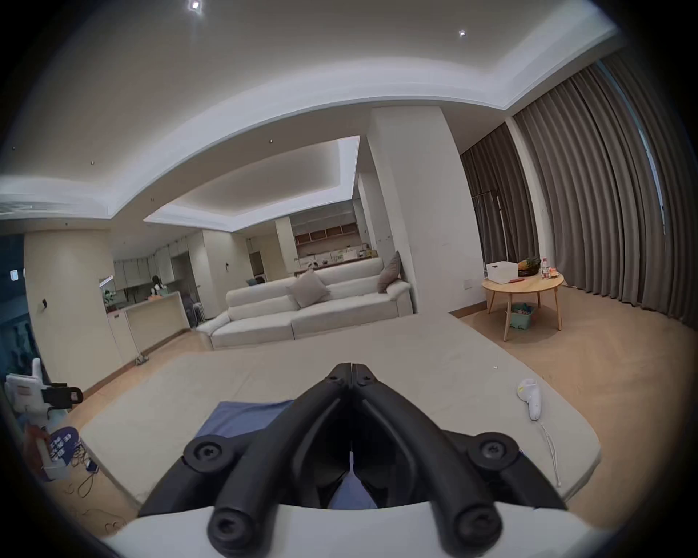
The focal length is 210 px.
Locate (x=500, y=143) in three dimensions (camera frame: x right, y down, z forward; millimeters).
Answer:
(2338, -2088, 2155)

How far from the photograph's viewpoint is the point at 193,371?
3.067 ft

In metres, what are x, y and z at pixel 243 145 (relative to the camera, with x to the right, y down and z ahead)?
(-1.162, -1.480, 1.787)

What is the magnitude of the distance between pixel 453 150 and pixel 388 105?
0.83 m

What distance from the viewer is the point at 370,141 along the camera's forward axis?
215.2cm

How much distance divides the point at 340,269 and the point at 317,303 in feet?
1.77

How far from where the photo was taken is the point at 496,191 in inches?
104.74

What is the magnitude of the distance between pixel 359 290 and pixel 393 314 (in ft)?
2.04

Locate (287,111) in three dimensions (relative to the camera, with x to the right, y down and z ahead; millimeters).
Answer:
(-602, -1645, 1532)

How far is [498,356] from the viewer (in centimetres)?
57.7

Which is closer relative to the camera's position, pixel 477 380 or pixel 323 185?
pixel 477 380

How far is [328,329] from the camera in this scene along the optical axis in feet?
7.05

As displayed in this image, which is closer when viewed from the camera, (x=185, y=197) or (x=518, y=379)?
(x=518, y=379)

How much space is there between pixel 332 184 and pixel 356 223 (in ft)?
4.21

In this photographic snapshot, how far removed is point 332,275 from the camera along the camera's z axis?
8.890ft

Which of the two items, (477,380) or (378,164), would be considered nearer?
(477,380)

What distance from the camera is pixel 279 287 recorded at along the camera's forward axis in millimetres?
2698

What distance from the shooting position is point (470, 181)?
329.5cm

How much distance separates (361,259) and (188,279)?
16.336 ft

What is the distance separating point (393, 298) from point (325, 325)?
29.93 inches

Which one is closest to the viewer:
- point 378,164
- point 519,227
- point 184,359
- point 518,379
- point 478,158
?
point 518,379

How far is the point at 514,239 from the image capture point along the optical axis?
2599mm

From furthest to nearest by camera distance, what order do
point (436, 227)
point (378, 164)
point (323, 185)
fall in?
1. point (323, 185)
2. point (378, 164)
3. point (436, 227)
